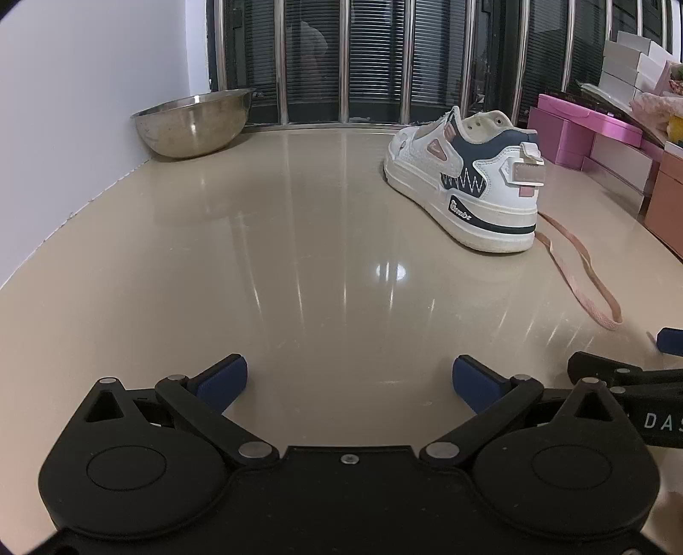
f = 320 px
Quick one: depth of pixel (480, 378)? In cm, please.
Looks like 11cm.
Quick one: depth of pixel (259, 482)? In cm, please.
Looks like 5cm.
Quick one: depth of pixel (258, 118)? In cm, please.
Looks like 62cm.
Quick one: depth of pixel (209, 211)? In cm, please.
Looks like 30cm.
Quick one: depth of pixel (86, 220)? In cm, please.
Looks like 31cm.
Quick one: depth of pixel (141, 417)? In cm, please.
Looks like 6cm.
